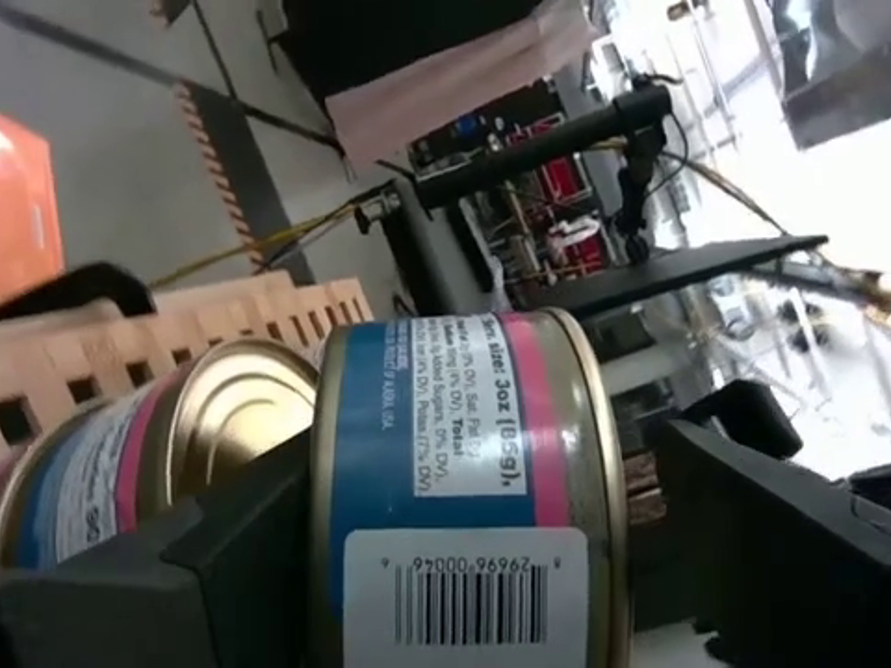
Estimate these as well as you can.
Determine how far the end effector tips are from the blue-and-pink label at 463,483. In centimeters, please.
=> My estimate: 3.0 centimeters.
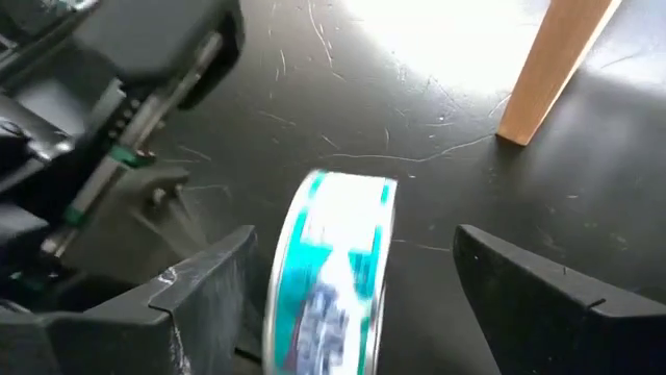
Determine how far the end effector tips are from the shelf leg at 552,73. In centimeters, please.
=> My estimate: 12.6 centimeters.
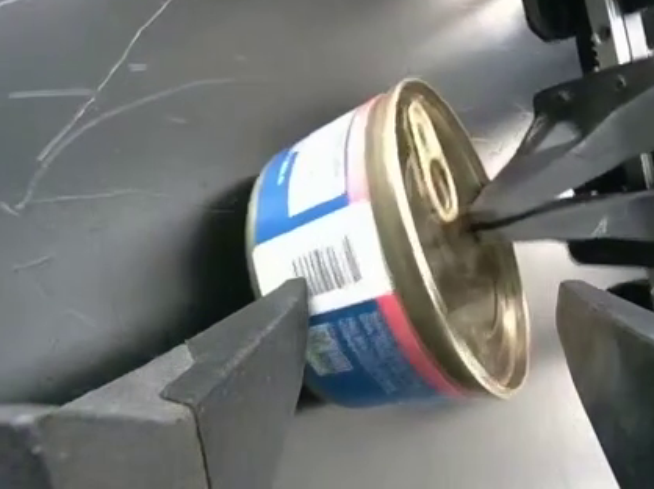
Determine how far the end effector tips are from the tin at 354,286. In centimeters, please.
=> My estimate: 1.8 centimeters.
